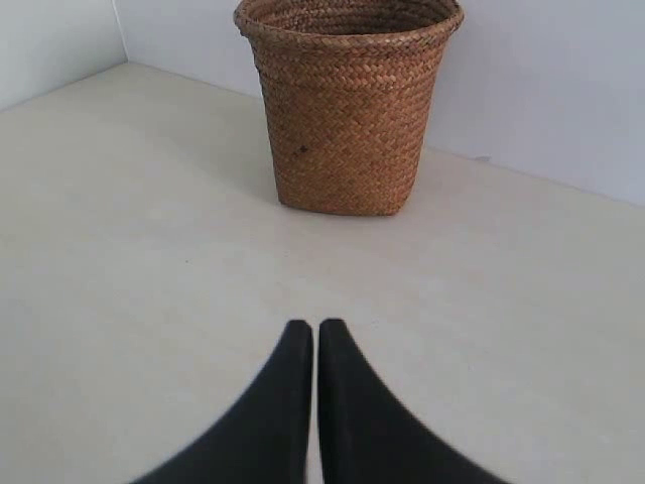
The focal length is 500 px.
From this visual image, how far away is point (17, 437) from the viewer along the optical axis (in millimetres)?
417

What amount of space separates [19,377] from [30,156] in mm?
460

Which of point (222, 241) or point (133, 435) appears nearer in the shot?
point (133, 435)

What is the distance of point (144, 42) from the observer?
42.29 inches

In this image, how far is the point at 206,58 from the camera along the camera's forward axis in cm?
98.4

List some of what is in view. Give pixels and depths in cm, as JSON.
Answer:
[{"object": "wicker basket", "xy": [348, 106], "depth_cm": 53.4}]

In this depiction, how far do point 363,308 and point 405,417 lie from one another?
0.445 metres

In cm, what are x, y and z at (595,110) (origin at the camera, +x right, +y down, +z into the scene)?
(33.3, -13.4, 60.8)

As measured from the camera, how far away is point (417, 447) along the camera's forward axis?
2.67 inches

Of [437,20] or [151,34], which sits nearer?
[437,20]

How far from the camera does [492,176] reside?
70.6 cm

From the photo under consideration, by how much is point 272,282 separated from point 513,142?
0.393 meters

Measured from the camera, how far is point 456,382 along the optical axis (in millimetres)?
442

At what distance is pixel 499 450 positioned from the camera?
0.393 m

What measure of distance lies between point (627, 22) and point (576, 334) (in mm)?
339

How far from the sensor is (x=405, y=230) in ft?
2.025

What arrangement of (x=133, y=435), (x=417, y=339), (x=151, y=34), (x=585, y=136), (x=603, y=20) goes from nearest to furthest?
(x=133, y=435) < (x=417, y=339) < (x=603, y=20) < (x=585, y=136) < (x=151, y=34)

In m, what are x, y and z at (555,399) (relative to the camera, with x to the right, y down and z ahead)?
(0.200, 0.152, 0.426)
